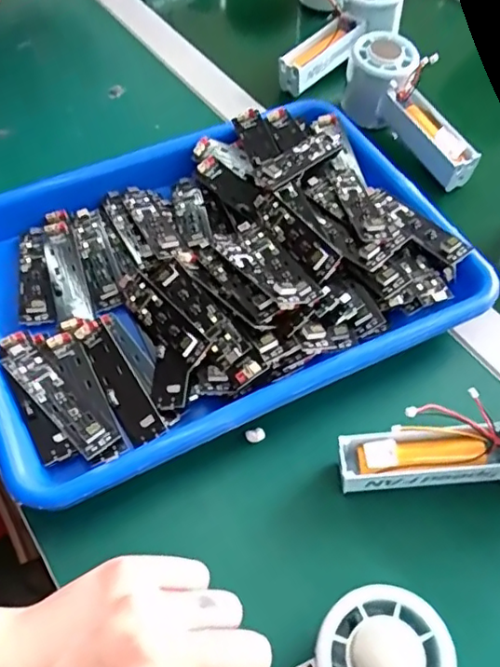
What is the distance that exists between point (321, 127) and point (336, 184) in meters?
0.072

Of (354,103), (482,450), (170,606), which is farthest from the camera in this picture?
(354,103)

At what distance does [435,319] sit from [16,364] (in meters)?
0.266

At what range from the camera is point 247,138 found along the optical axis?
0.472 m

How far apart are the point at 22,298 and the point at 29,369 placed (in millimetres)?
67

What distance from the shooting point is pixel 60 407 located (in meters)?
0.350

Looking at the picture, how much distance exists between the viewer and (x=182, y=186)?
0.472 metres

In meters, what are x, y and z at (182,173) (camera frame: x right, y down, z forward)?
(-0.055, -0.130, 0.481)

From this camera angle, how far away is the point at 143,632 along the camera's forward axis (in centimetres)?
21.8

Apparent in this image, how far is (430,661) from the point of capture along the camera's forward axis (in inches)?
9.42

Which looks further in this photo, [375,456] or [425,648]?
[375,456]

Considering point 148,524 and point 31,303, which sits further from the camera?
point 31,303

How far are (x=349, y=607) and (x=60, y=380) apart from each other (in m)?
0.218

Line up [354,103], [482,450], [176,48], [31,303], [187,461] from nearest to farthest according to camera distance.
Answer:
[482,450], [187,461], [31,303], [354,103], [176,48]

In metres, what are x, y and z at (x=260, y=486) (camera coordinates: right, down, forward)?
(0.006, 0.094, 0.349)

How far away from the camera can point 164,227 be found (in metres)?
0.431

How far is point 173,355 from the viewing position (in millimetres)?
364

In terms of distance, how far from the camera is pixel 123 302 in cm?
40.4

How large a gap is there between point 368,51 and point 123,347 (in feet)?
1.119

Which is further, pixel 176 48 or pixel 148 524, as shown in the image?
pixel 176 48

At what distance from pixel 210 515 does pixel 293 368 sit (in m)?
0.103

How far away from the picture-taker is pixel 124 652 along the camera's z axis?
0.211 m

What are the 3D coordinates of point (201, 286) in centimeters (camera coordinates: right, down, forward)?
(-3.2, -3.1, 38.3)
